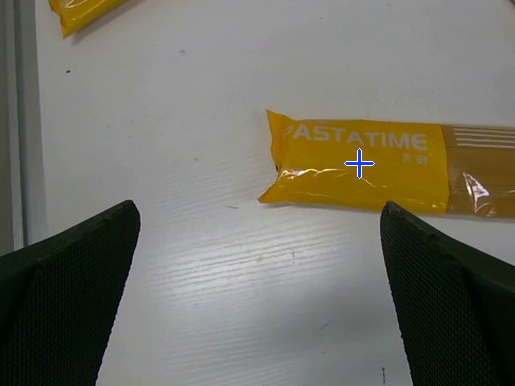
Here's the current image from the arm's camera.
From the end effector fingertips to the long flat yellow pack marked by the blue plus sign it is 21.0 cm.
